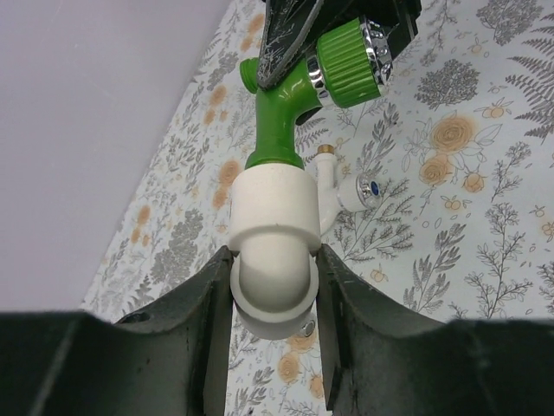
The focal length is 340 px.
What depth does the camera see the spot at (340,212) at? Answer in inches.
It's roughly 15.3 in from the lens.

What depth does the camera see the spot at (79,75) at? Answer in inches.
It's roughly 22.0 in from the lens.

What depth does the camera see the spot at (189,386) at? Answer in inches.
It's roughly 2.6 in from the lens.

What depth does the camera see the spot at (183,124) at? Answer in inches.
It's roughly 25.5 in from the lens.

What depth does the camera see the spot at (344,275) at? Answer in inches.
It's roughly 4.2 in from the lens.

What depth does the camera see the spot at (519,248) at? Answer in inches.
It's roughly 11.0 in from the lens.

